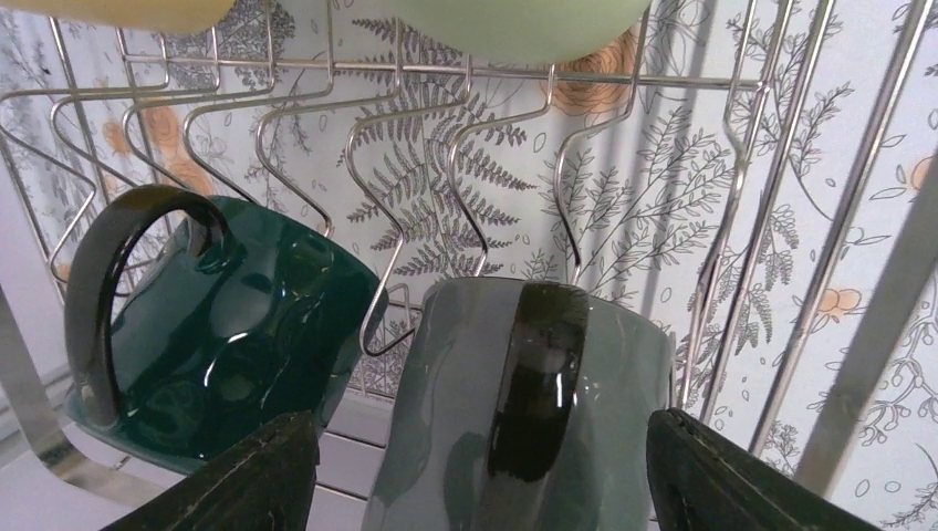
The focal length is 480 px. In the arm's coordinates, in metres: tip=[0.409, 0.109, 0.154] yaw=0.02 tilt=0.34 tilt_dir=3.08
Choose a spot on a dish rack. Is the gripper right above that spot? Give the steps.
Dish rack: pixel (465, 69)
Spot straight below the gripper: (583, 221)
Offset right in the image ~ -0.054 m
Offset up in the image ~ 0.065 m
Image right, in the arm's axes = (cos(yaw), sin(yaw)) = (cos(0.02), sin(0.02)) = (1.000, 0.020)
Image up, in the arm's axes = (-sin(yaw), cos(yaw)) = (-0.020, 1.000)
Move = offset right * image right + offset up * image up = -0.054 * (1.000, 0.020) + 0.065 * (-0.020, 1.000) = (-0.055, 0.064) m
New position = tip + move = (0.409, 0.109) + (-0.055, 0.064) = (0.354, 0.173) m
Length of the move = sqrt((-0.055)**2 + 0.064**2) = 0.084 m
Lined up (within 0.02 m)? 0.084 >= 0.02, so no
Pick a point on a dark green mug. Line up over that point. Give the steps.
Dark green mug: pixel (232, 321)
Spot straight below the gripper: (583, 221)
Offset right in the image ~ -0.094 m
Offset up in the image ~ -0.006 m
Image right, in the arm's axes = (cos(yaw), sin(yaw)) = (cos(0.02), sin(0.02)) = (1.000, 0.020)
Image up, in the arm's axes = (-sin(yaw), cos(yaw)) = (-0.020, 1.000)
Move = offset right * image right + offset up * image up = -0.094 * (1.000, 0.020) + (-0.006) * (-0.020, 1.000) = (-0.094, -0.008) m
New position = tip + move = (0.409, 0.109) + (-0.094, -0.008) = (0.315, 0.101) m
Length of the move = sqrt((-0.094)**2 + (-0.008)**2) = 0.094 m
Lined up to begin with (within 0.02 m)? 0.094 >= 0.02, so no
